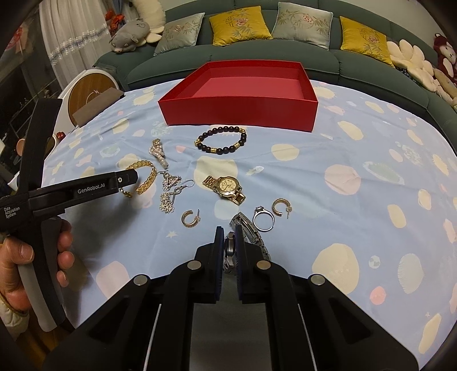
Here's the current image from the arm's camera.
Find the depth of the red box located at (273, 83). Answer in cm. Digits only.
34.6
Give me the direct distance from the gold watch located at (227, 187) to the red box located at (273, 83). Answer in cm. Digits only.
31.2
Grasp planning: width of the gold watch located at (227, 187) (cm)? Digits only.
2.3
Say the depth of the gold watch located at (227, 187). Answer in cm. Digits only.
17.2
